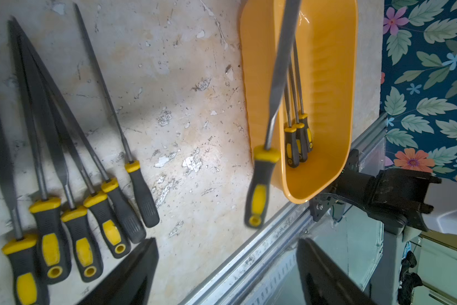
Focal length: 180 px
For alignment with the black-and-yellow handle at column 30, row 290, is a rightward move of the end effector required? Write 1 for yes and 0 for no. 0
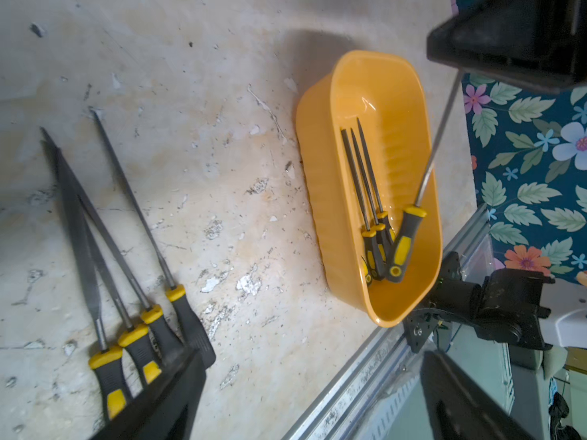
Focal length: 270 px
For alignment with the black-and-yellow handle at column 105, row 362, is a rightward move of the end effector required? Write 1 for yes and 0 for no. 0
